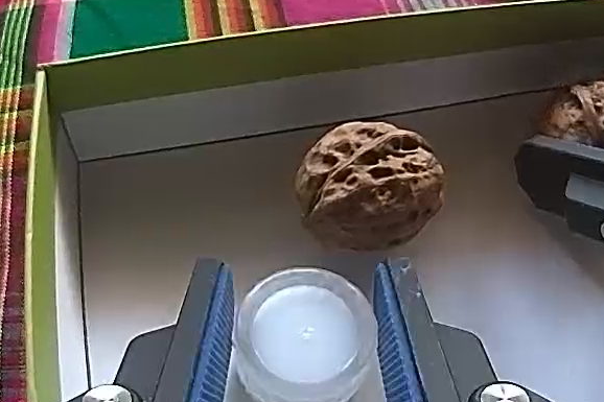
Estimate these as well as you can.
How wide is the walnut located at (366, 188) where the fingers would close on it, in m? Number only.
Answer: 0.031
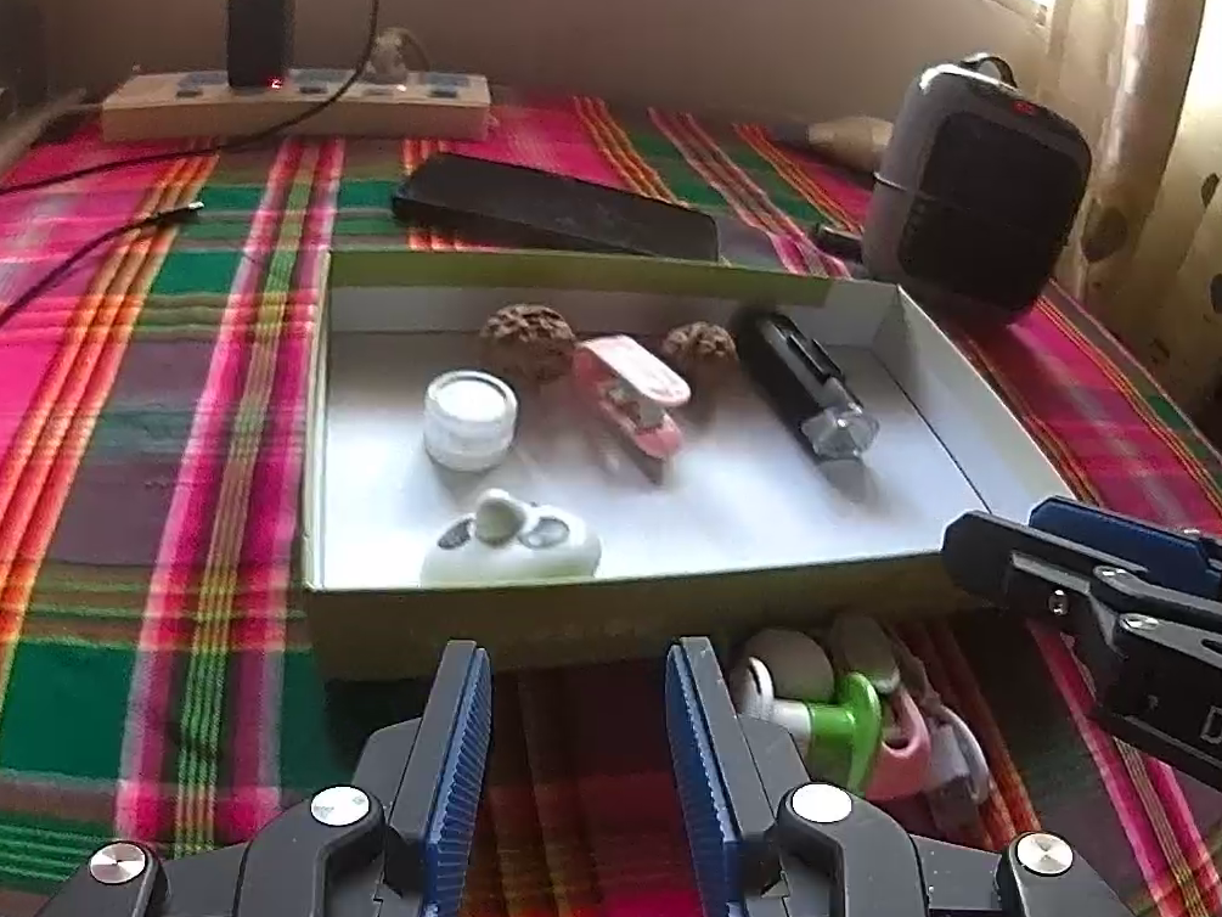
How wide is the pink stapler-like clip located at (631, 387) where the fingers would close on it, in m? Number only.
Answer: 0.026
